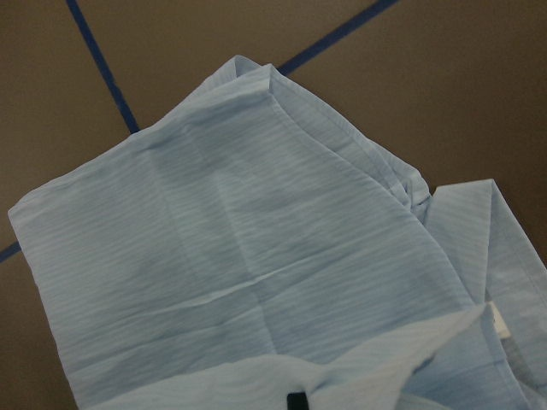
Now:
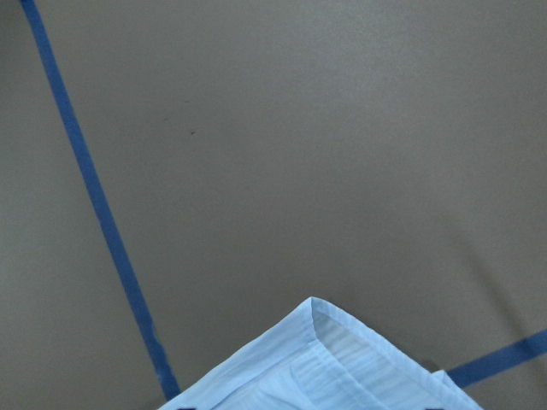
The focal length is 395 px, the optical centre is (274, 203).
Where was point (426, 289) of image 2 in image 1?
[269, 22]
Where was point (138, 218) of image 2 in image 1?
[102, 17]
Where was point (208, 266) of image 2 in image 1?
[145, 36]
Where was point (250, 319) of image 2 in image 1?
[171, 61]
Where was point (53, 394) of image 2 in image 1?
[59, 130]
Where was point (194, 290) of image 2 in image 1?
[137, 52]
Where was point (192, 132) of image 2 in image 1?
out of view
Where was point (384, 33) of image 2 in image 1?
out of view
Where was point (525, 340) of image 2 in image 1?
[322, 38]
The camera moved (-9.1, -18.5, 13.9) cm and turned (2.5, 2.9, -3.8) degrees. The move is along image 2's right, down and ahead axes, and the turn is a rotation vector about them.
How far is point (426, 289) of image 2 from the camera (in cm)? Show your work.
In image 1: (269, 22)
Lens distortion: small
Without the rotation = (269, 22) rotated by (-2.5, -2.9, 3.8) degrees = (261, 42)
Parallax in y = 42 - 289 = -247 px
Pixels from centre = 42 - 203 = -161 px
Depth = (focal length * move down - pixels from centre * move ahead) / parallax = (395 * (-18.5) - (-161) * 13.9) / (-247) = (-7307.5 - (-2237.9)) / (-247) = -5069.6 / (-247) = 20.5 cm
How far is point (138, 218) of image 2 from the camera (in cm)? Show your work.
In image 1: (102, 17)
Lens distortion: small
Without the rotation = (102, 17) rotated by (-2.5, -2.9, 3.8) degrees = (94, 22)
Parallax in y = 22 - 218 = -196 px
Pixels from centre = 22 - 203 = -181 px
Depth = (focal length * move down - pixels from centre * move ahead) / parallax = (395 * (-18.5) - (-181) * 13.9) / (-196) = (-7307.5 - (-2515.9)) / (-196) = -4791.6 / (-196) = 24.4 cm
